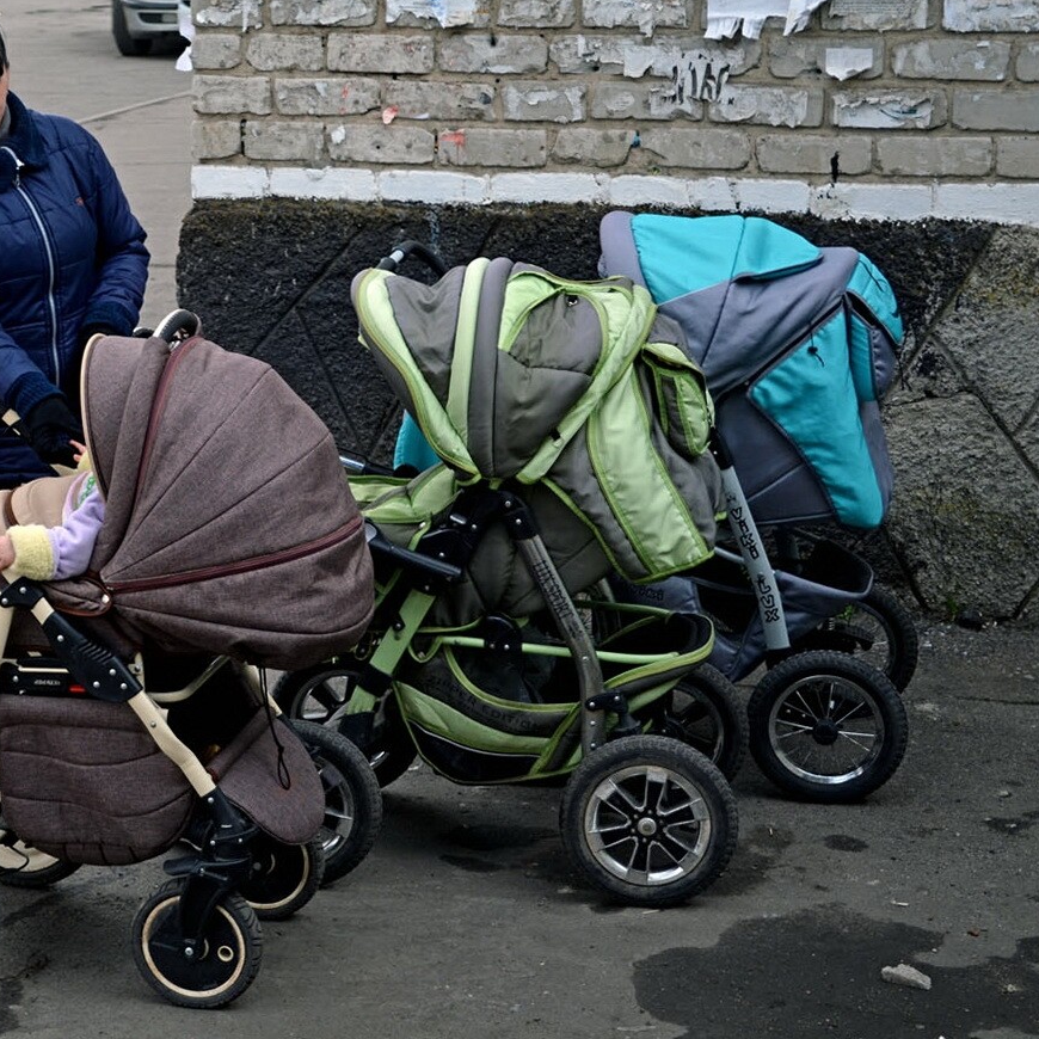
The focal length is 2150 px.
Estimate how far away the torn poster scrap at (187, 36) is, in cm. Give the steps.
Edges: (187, 0), (184, 72)
Actual size ≈ 23.5 cm
Size in the image = √((187 − 184)² + (72 − 0)²) = 72 px
Distance = focal length × actual size ÷ size in the image = 2150 × 23.5 ÷ 72 = 701.7 cm
